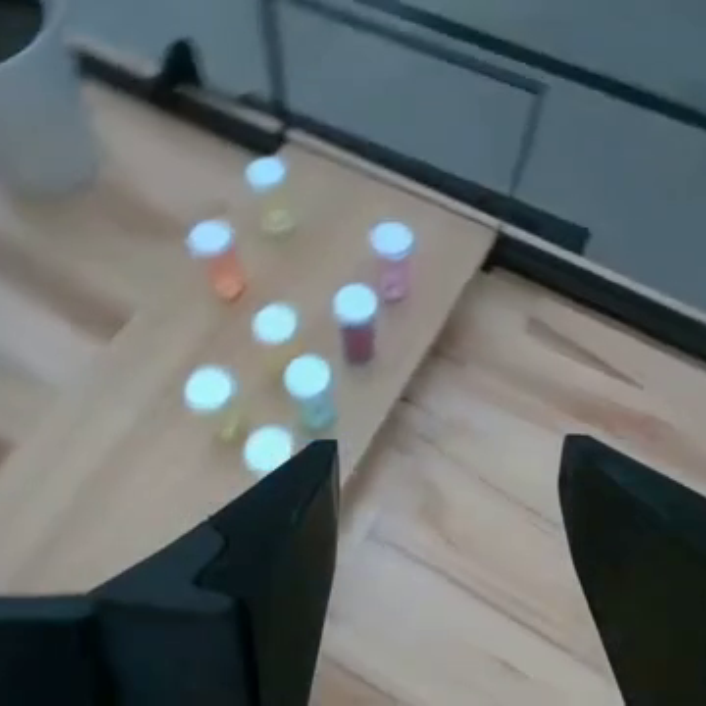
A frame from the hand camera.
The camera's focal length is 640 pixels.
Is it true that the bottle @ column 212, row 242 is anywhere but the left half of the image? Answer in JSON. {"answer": "no"}
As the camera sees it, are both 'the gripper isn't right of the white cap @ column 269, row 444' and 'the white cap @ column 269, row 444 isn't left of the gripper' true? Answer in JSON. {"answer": "no"}
